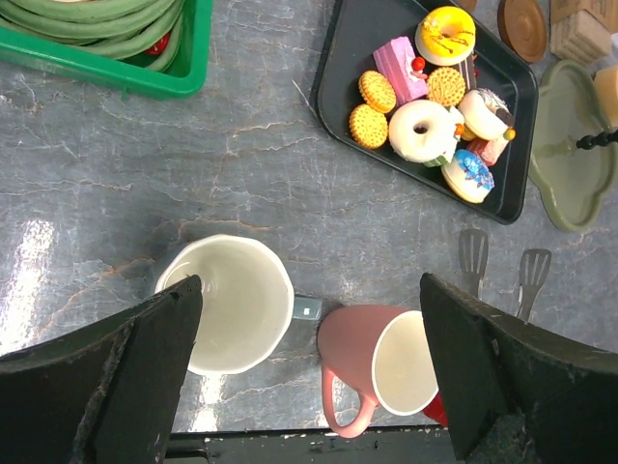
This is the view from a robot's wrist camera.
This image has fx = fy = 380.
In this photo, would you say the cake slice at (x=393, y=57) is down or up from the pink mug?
up
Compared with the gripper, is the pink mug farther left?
no
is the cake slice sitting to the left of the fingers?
no
